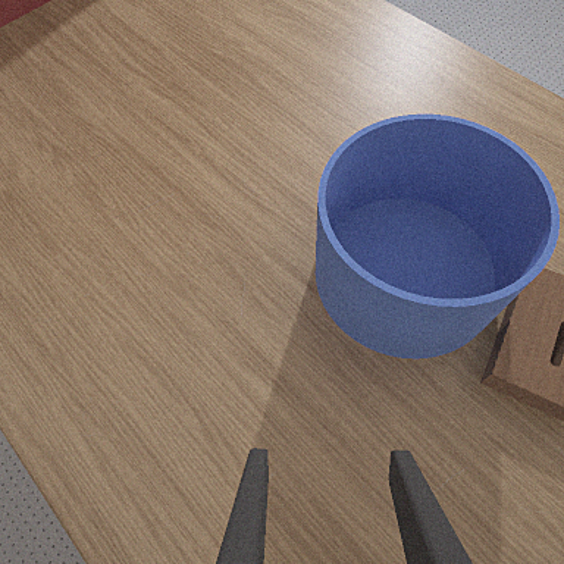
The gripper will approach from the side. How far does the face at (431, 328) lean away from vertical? 1°
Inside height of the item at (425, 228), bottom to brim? 3.1in
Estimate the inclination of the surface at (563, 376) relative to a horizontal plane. 0°
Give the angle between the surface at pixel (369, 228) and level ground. 0°
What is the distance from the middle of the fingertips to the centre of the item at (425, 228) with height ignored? 6.4in
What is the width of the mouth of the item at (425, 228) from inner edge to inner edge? 4.9in
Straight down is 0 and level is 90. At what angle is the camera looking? 27°
